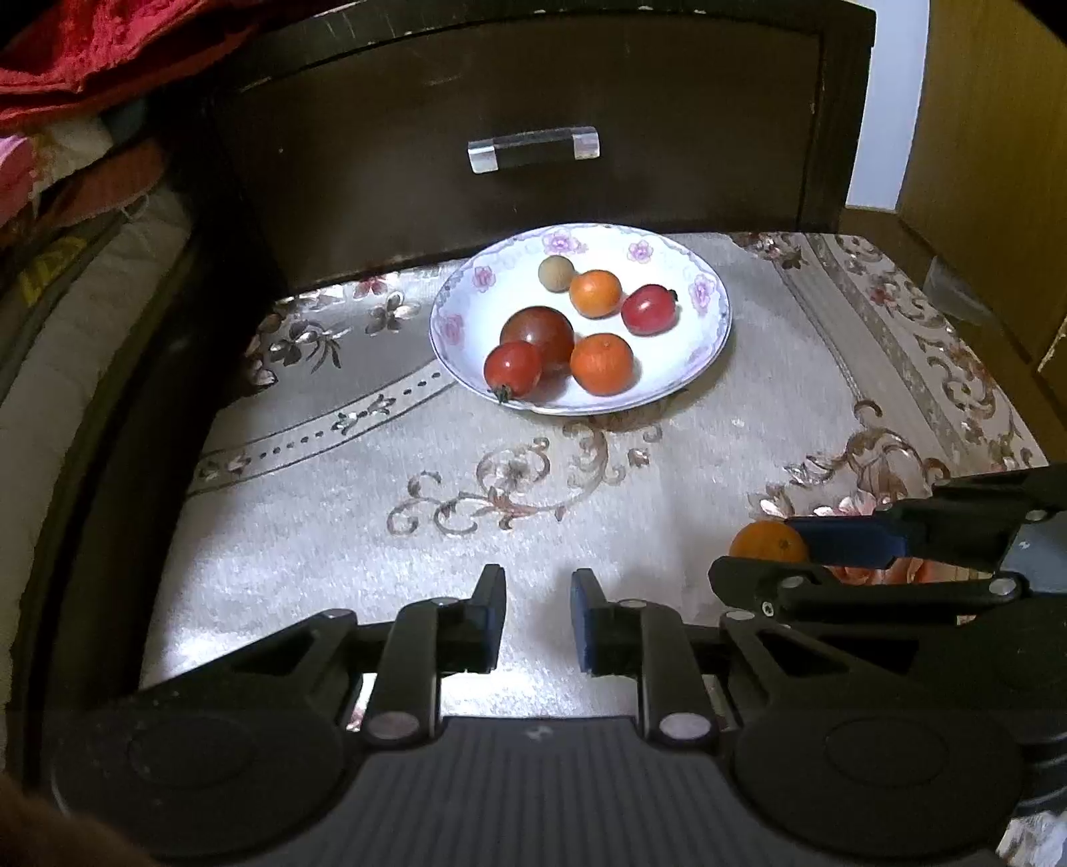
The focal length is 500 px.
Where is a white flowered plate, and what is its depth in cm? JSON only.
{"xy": [494, 284], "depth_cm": 32.5}
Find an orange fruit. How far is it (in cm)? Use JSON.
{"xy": [601, 359], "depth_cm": 25.1}
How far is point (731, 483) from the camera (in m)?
0.237
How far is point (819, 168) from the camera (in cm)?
30.5
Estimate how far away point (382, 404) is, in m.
0.295
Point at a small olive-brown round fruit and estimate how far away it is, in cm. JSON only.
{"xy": [557, 272], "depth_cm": 31.5}
